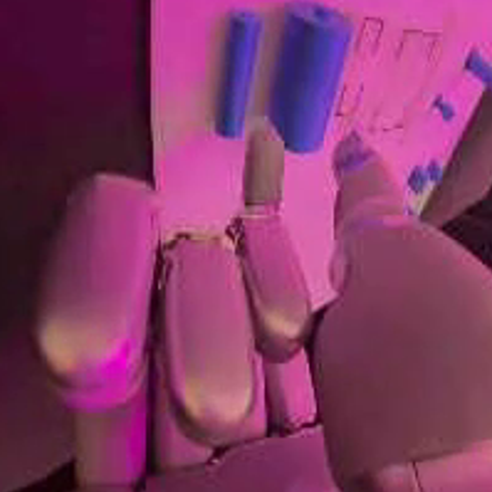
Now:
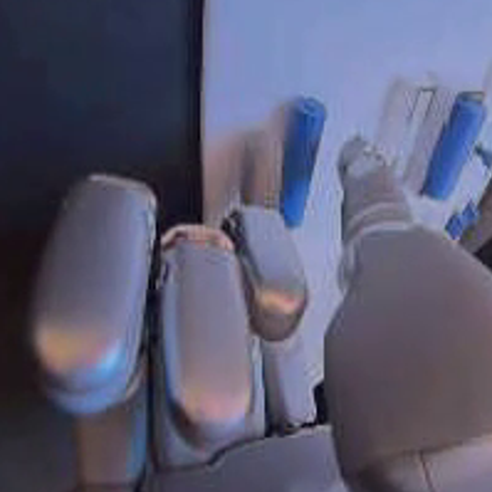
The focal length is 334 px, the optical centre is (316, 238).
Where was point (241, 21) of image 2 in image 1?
out of view
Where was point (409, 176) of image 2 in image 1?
[359, 111]
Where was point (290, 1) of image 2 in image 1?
out of view
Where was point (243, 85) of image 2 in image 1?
out of view
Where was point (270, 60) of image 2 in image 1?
out of view
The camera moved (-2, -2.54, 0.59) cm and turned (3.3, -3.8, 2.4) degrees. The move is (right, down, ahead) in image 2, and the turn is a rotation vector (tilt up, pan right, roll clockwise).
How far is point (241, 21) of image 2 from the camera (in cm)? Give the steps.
Match in image 1: out of view, so can't triangulate
Estimated depth ≈ 10.2 cm
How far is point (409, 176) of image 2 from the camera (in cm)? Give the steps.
Match in image 1: (359, 111)
Lens distortion: too large to triangulate
Estimated depth ≈ 21.4 cm
